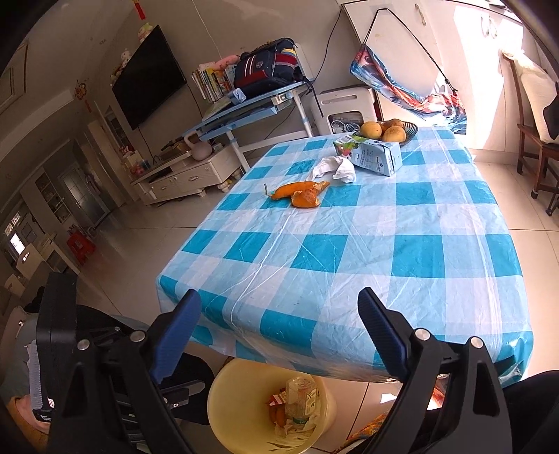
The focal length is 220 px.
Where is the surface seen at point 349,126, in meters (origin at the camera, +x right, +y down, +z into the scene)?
(0.399, -0.618, 1.081)

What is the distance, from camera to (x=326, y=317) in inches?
6.98

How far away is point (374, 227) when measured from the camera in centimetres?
23.8

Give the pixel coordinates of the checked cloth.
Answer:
[349,251]

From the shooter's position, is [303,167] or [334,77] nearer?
[303,167]

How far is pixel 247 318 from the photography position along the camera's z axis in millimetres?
210

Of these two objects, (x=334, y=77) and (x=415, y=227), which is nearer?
(x=415, y=227)

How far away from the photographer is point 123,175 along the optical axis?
3187 millimetres

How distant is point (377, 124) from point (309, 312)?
435 mm

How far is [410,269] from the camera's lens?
177 mm

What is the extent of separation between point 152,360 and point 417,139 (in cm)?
51.1

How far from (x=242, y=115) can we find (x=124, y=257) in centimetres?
169.5

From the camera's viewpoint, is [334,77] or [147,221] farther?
[147,221]

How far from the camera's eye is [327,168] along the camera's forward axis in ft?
1.20

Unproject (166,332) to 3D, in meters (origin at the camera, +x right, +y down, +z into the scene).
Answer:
(-0.046, 0.040, 0.072)

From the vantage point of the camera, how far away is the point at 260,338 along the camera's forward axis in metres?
0.21

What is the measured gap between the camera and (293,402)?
39.1 centimetres

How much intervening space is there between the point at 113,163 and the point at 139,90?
2222 mm
